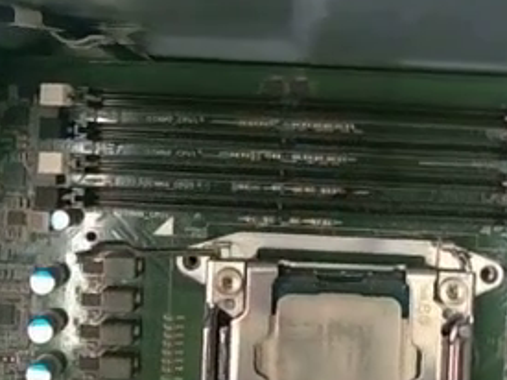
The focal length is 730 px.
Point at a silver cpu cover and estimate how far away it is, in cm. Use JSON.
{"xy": [310, 314], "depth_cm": 22.3}
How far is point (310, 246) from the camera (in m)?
0.229
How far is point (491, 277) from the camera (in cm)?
23.2
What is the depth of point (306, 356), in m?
0.223
